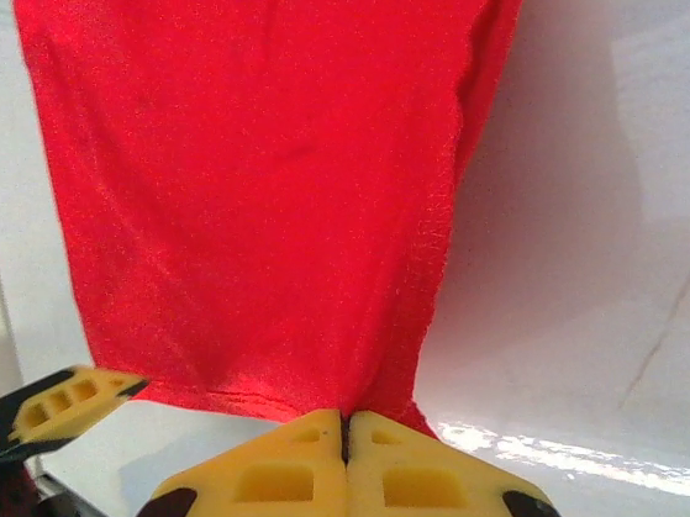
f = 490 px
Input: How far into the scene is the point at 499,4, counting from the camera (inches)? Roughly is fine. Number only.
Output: 7
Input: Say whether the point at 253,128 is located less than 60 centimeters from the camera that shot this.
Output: Yep
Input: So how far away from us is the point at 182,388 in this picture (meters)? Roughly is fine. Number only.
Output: 0.35
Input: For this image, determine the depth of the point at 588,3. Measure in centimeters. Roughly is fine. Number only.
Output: 15
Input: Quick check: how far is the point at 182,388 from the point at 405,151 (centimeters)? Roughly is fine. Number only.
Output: 25
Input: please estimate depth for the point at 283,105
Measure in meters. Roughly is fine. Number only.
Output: 0.24
